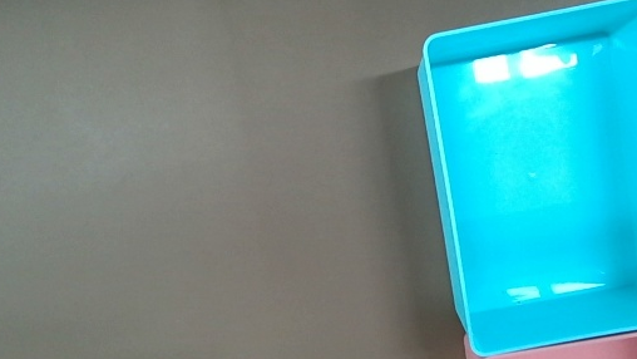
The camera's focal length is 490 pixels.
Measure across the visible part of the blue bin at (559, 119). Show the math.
Real size ~ 33.0 cm
Edge pixels: (544, 13), (596, 335)
Size in the image = sqrt((596 - 544)**2 + (335 - 13)**2) = 326 px
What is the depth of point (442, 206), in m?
0.549
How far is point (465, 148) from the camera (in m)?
0.575
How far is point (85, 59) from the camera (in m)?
0.574
